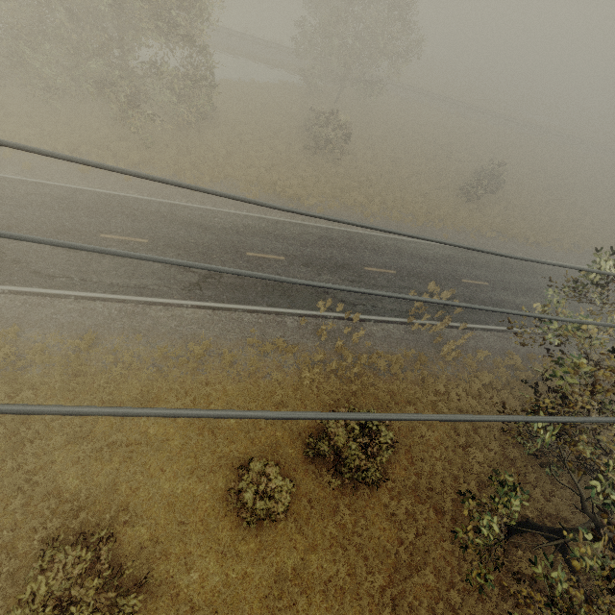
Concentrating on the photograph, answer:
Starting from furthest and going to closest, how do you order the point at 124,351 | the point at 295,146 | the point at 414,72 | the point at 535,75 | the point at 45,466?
1. the point at 535,75
2. the point at 414,72
3. the point at 295,146
4. the point at 124,351
5. the point at 45,466

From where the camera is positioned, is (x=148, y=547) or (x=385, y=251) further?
(x=385, y=251)

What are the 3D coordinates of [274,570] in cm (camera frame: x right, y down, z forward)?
(-114, 902, 1055)

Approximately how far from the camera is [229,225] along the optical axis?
18672 millimetres

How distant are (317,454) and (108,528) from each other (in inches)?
293

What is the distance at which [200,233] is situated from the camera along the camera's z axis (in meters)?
17.6

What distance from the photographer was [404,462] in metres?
13.6

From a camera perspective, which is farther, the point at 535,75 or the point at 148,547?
the point at 535,75

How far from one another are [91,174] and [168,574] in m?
20.5

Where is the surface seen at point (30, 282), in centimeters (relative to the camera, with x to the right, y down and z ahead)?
(-1226, -108, 1359)

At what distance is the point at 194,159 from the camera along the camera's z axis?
840 inches

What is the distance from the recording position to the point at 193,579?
32.5ft

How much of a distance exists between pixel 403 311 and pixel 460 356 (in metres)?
4.08

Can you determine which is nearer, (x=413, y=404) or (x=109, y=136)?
(x=413, y=404)

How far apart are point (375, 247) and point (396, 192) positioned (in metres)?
7.76

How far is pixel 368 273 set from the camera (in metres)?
19.4

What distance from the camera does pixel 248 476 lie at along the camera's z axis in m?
10.5

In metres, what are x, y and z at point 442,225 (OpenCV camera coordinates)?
(11.13, -6.77, 25.34)

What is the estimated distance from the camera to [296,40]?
29.2 meters

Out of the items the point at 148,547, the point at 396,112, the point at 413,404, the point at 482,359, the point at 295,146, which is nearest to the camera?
the point at 148,547

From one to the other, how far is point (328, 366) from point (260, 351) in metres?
3.32
